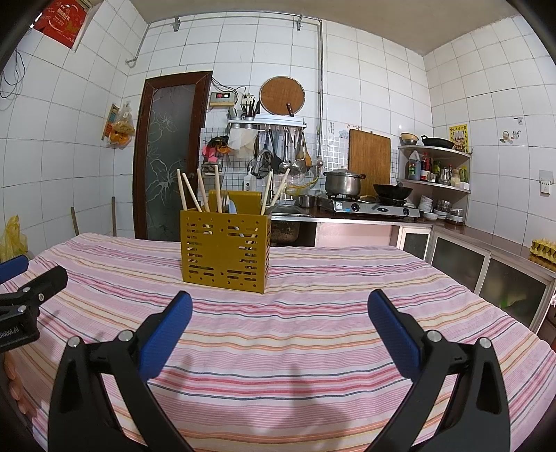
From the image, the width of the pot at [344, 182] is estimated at 23.4 centimetres.
